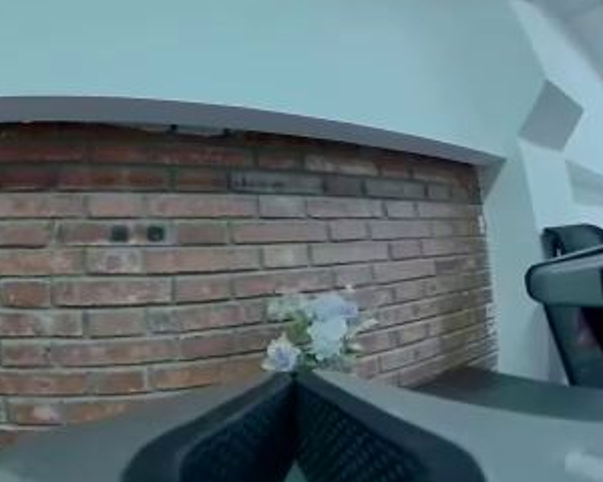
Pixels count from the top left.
Where along the depth axis is the flowers seen at 312,328, counting from the camera, in inches? Reply in plain English.
Somewhere near 21.0 inches.
Would you say the spot at 71,346 or the spot at 398,444 is farther from the camera? Reply in plain English.
The spot at 71,346, it's more distant.
How far from the camera would you say the spot at 43,49 is, in inches? Reply in plain English.
About 14.3 inches from the camera.
depth of the spot at 129,153
(Unit: inches) Reply in plain English.
The depth is 21.5 inches.
Guess how far the spot at 539,390 is from the lens. (Unit: inches) Reply in plain English.
About 23.8 inches.
distance camera the spot at 477,111
(Unit: inches) Reply in plain English.
Its depth is about 32.9 inches.
